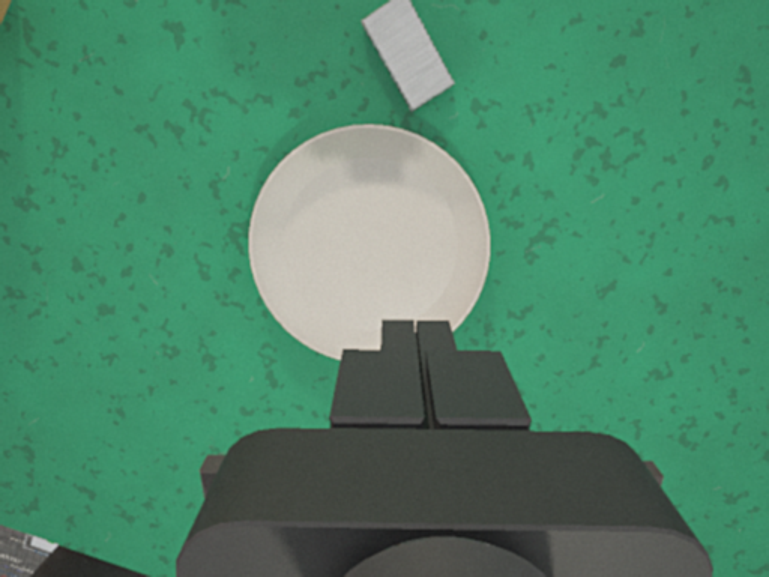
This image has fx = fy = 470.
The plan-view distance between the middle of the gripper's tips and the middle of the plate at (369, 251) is 0.030 m.
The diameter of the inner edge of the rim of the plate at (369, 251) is 0.129 m.
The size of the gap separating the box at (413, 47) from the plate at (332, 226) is 0.014 m.
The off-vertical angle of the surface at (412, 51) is 90 deg.
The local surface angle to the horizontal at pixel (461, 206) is 38 deg.
